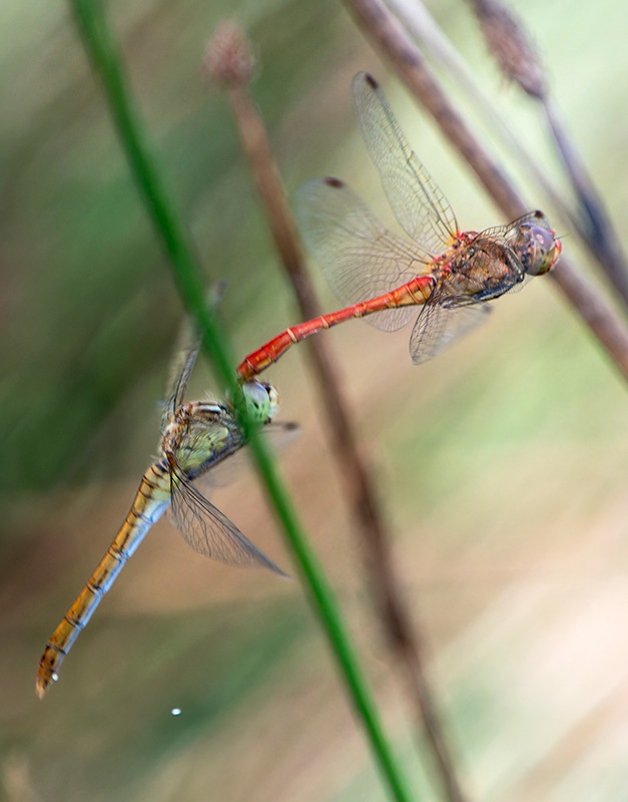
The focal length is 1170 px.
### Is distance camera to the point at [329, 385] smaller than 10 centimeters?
No

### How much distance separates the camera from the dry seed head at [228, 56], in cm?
12.5

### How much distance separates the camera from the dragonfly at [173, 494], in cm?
12.2

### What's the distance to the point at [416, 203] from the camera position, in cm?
13.9

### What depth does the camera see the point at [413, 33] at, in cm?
13.0

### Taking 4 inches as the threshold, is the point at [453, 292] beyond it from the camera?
Yes

